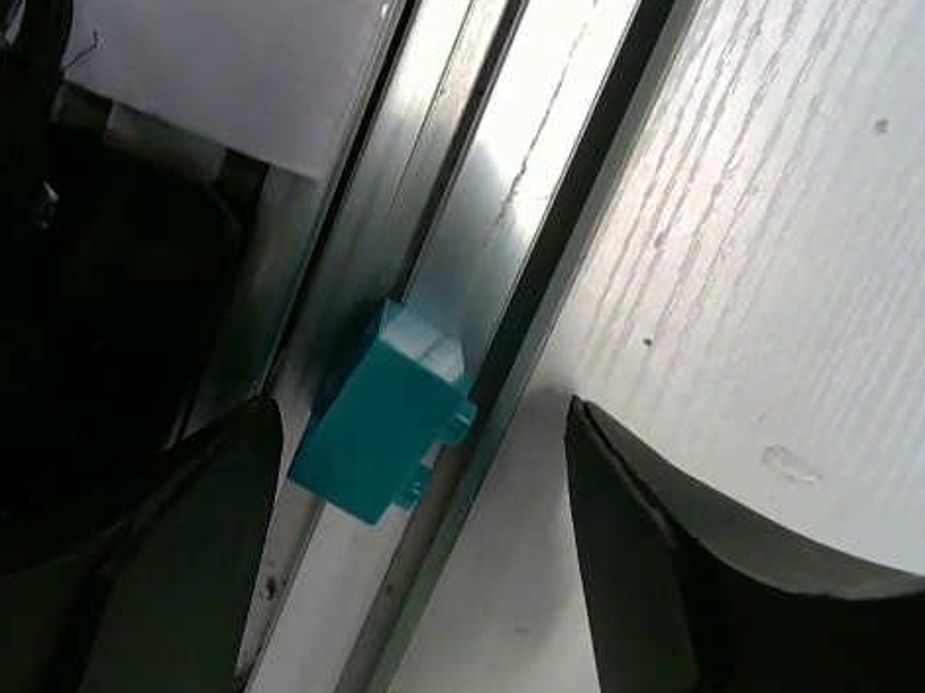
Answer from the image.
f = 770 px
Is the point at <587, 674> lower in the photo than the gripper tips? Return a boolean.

True

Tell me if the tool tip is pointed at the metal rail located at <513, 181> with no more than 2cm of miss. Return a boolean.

False

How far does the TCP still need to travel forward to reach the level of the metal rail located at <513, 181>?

About 3cm

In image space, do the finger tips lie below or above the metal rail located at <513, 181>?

Below

